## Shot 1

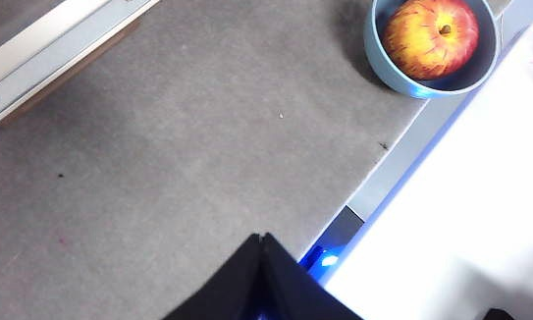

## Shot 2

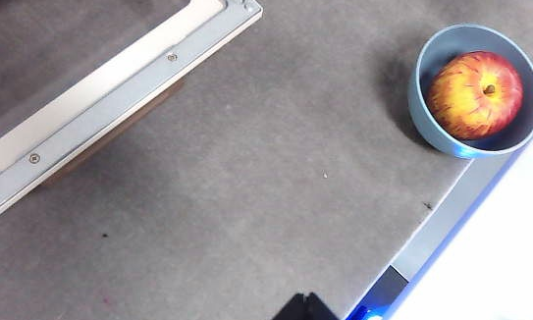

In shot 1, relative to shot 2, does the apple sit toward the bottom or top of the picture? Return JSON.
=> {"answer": "top"}
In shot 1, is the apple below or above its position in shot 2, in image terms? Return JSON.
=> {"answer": "above"}
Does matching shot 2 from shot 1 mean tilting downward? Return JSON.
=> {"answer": "no"}
